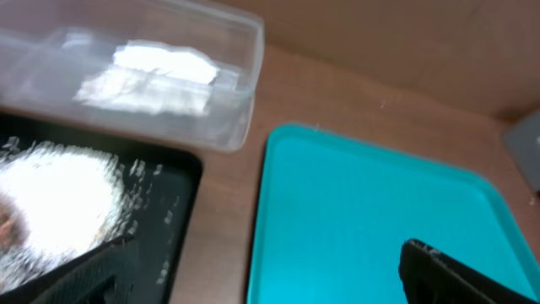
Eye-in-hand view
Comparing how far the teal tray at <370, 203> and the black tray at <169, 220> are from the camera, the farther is the teal tray.
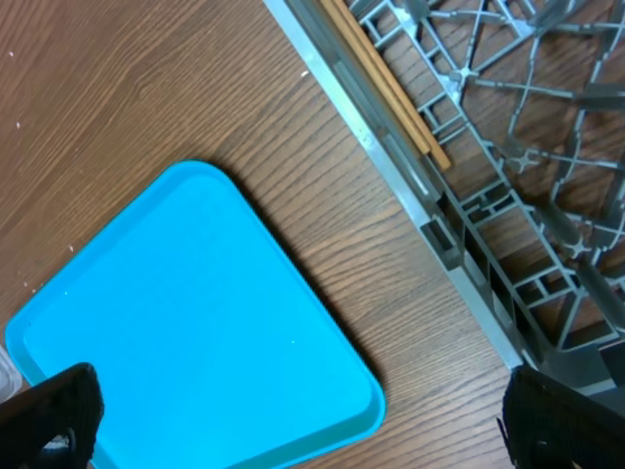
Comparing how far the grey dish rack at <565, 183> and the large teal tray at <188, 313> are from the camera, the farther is the large teal tray.
